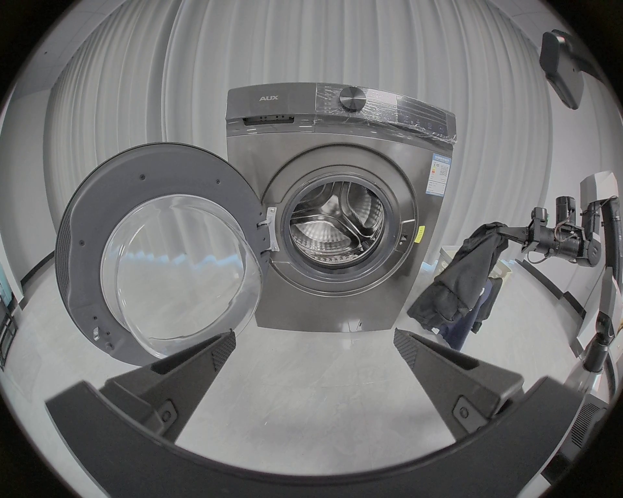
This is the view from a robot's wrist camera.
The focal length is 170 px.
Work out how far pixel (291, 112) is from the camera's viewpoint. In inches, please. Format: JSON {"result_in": 11.9}
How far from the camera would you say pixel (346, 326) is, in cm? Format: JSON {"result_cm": 64.3}
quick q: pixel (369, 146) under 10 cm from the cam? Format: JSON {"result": false}
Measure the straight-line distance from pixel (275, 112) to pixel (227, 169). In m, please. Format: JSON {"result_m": 0.171}
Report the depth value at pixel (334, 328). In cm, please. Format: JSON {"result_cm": 64.9}
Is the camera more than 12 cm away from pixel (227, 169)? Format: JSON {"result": true}
